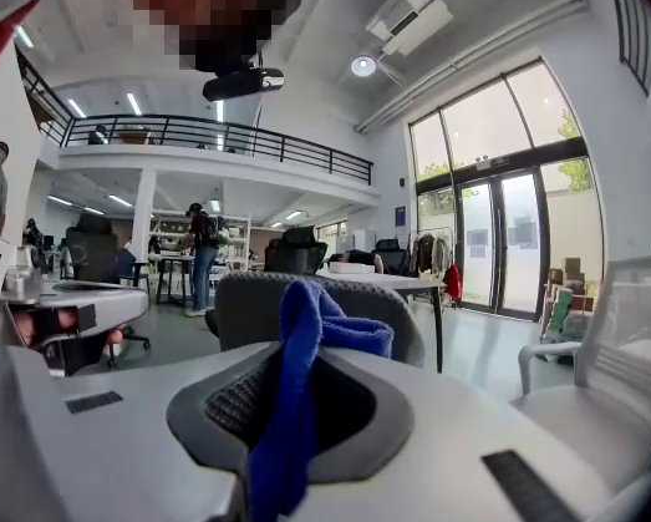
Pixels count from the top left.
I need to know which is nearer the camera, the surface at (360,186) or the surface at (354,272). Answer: In the comparison between the surface at (360,186) and the surface at (354,272), the closer to the camera is the surface at (354,272).
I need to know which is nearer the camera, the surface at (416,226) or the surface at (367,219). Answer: In the comparison between the surface at (416,226) and the surface at (367,219), the closer to the camera is the surface at (416,226).
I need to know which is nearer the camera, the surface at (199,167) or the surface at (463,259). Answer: In the comparison between the surface at (199,167) and the surface at (463,259), the closer to the camera is the surface at (199,167).
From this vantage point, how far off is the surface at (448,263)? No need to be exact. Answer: Relative to the camera, the surface at (448,263) sits at a depth of 3.5 m.
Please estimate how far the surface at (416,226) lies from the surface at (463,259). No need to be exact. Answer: The distance of the surface at (416,226) from the surface at (463,259) is about 1.4 m.
